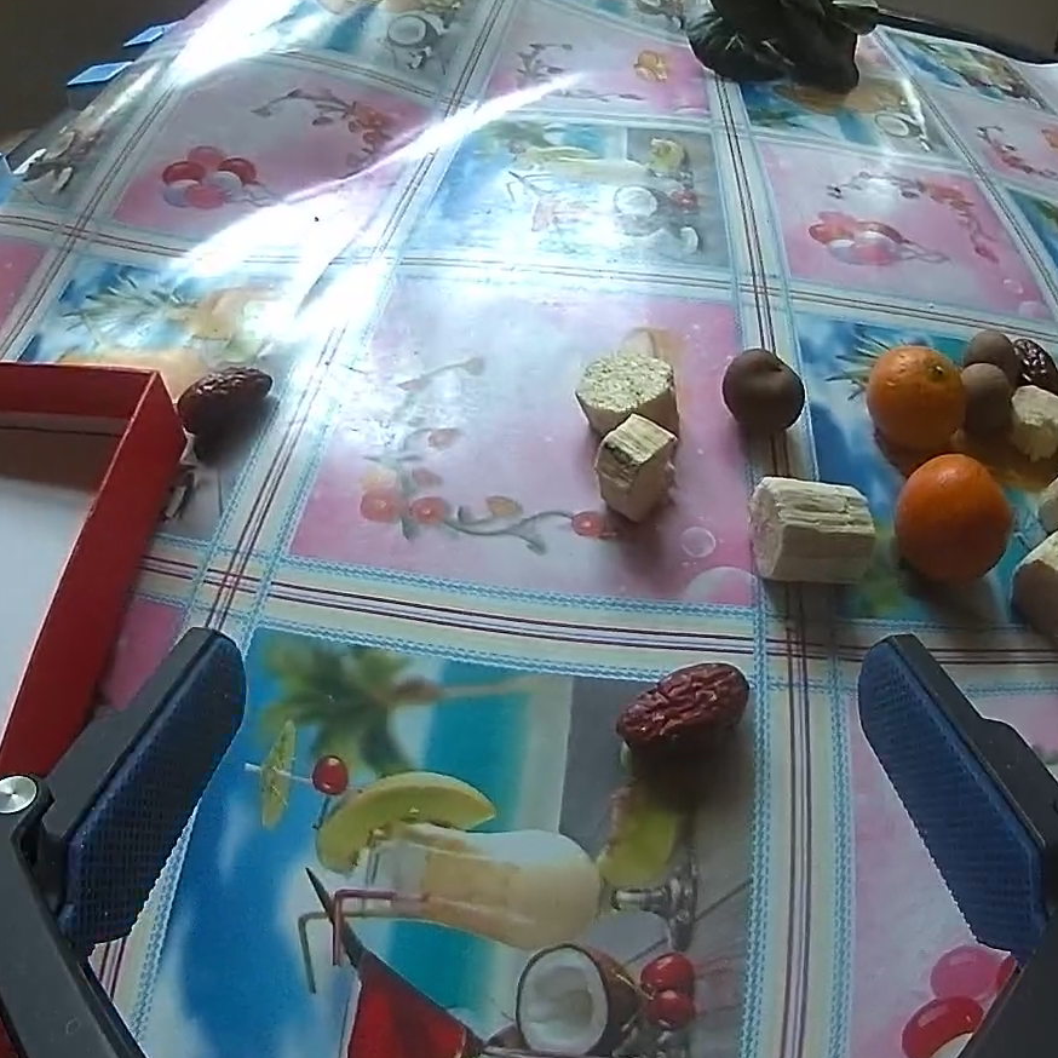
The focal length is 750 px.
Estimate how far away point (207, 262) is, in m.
0.28
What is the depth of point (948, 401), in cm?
20.5
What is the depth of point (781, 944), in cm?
12.8
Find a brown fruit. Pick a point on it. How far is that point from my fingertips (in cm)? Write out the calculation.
Where the fingertips would meet: pixel (550, 635), depth: about 13.1 cm
Brown fruit: pixel (758, 389), depth: about 21.2 cm
Ahead = object depth - fingertip depth = 21.2 - 13.1 = 8.1 cm
Right of the fingertips: about 6.1 cm
Down from the fingertips: about -5.0 cm
Distance = sqrt(ahead^2 + right^2 + down^2) = sqrt(8.1^2 + 6.1^2 + (-5.0)^2) = 11.3 cm
